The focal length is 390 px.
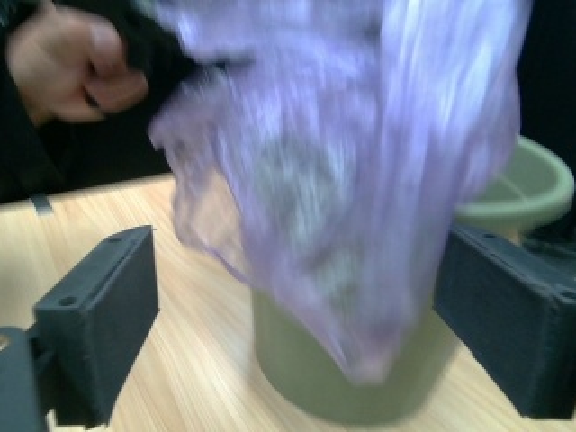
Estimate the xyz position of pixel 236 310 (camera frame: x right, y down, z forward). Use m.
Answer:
(-0.053, 0.096, 0.396)

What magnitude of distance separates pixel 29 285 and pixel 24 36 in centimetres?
27.1

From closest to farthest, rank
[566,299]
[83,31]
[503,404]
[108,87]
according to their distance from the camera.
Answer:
[566,299] < [83,31] < [108,87] < [503,404]

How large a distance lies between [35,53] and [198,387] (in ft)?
0.890

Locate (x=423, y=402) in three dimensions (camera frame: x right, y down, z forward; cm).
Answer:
(10.5, 14.5, 31.1)

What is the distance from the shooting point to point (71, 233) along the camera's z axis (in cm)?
49.5

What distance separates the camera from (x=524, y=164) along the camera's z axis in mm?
279

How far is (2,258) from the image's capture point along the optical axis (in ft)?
1.431

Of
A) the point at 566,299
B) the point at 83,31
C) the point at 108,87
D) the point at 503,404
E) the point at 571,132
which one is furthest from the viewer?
the point at 571,132

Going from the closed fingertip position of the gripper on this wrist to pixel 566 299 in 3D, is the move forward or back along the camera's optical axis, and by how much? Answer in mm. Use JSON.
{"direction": "back", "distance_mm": 44}

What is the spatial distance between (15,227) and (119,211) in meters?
0.134

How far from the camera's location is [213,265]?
1.500 ft

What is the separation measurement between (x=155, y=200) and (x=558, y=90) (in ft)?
5.643

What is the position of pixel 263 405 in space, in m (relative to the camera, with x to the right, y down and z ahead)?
(-0.019, 0.148, 0.304)

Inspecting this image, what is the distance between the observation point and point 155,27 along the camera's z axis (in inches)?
8.93

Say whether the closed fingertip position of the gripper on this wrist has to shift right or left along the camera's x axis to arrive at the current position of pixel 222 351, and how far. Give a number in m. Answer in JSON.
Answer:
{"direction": "left", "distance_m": 0.060}

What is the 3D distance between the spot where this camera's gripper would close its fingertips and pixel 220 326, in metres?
0.287

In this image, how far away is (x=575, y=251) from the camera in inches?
70.97

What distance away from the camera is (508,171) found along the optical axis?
295 millimetres

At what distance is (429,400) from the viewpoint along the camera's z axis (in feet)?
1.071

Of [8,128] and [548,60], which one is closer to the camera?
[8,128]

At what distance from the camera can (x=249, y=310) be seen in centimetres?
39.8

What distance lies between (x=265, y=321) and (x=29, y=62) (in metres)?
0.243

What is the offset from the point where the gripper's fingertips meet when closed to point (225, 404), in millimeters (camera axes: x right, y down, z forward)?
(-50, 141, 189)

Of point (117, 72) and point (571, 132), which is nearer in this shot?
point (117, 72)

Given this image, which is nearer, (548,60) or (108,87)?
(108,87)
